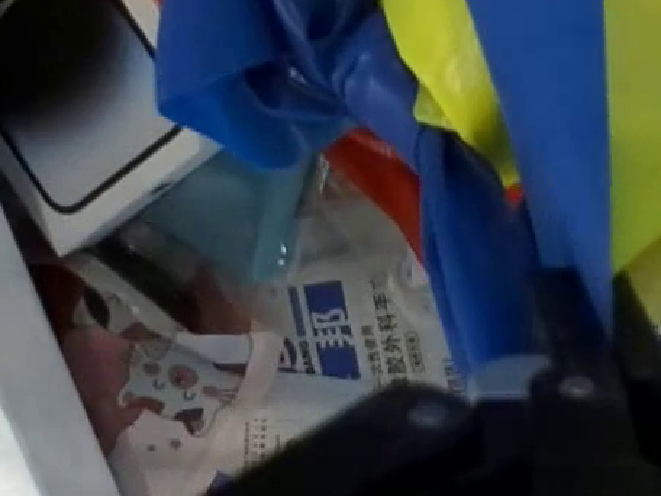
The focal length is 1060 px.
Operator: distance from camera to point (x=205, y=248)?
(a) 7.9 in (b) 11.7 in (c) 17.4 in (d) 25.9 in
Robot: c
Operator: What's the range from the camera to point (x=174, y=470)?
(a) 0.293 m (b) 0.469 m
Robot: b
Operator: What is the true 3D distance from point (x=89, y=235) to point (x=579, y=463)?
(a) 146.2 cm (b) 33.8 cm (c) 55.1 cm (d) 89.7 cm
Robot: b
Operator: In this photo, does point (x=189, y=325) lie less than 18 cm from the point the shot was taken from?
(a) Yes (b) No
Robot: b
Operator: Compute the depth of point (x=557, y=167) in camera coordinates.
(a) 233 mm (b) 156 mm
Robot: b
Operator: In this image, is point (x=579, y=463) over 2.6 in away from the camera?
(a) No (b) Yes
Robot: b
